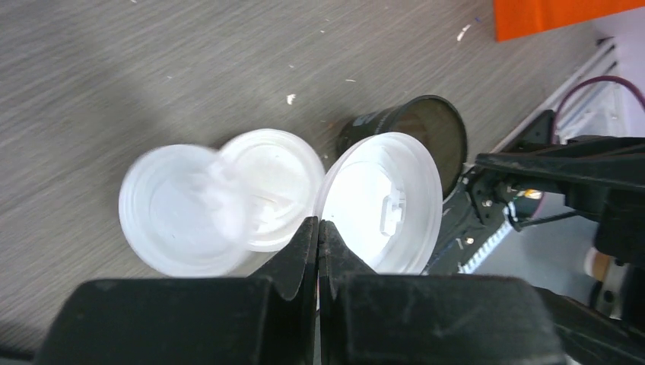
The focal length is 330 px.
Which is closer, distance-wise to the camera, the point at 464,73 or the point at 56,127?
the point at 56,127

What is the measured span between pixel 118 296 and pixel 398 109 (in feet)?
0.762

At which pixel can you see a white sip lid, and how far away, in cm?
[381,201], 18.1 cm

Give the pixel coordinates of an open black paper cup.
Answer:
(426,137)

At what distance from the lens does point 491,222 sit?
443mm

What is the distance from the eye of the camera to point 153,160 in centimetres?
22.5

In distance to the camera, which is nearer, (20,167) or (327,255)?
(327,255)

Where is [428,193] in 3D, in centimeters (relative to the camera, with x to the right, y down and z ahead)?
(6.1, 0.5, 18.8)

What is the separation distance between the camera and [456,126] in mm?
267

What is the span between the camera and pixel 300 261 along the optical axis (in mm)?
92

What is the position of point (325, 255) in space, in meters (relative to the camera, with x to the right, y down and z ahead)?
(0.001, 0.021, 0.096)

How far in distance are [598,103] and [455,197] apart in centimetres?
36.4

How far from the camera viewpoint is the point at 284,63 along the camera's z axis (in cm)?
28.1

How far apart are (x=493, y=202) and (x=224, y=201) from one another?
0.355 meters

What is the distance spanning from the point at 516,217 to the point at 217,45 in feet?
1.491

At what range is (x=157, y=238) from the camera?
23.7 centimetres

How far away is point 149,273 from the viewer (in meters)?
0.253

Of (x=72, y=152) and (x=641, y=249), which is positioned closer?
(x=641, y=249)

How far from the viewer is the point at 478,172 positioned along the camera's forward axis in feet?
1.393
